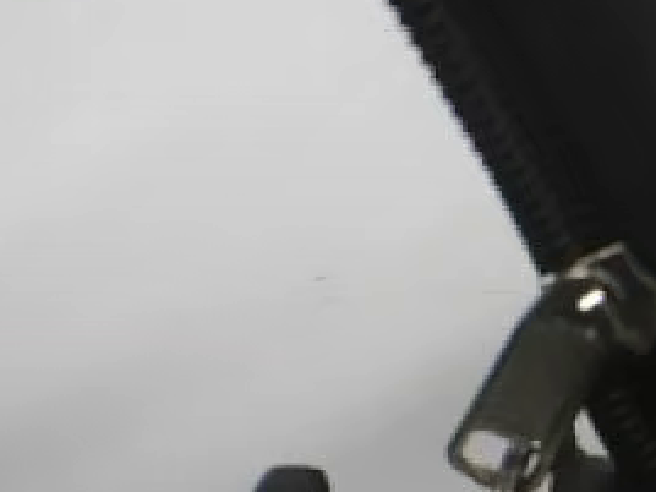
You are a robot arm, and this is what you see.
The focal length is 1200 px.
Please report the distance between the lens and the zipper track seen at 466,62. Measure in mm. Maybe 92 mm.
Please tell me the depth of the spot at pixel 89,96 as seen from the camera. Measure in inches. Roughly 20 in.
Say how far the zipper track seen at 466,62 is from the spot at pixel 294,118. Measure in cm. About 36 cm apart.
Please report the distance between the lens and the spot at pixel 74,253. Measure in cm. 45 cm or so.
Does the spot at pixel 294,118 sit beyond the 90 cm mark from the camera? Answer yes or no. no
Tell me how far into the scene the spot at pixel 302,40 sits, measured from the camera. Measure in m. I'd estimate 0.48 m.
